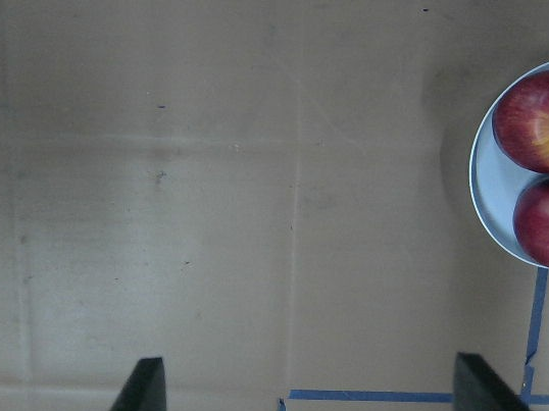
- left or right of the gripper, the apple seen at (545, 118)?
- I'm going with right.
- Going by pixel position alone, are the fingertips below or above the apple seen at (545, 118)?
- The fingertips appear below the apple seen at (545, 118) in the photo.
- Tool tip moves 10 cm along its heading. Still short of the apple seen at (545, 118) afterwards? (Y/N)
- Y
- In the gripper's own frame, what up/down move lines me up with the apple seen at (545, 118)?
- It's 9.5 cm up in the gripper's frame.
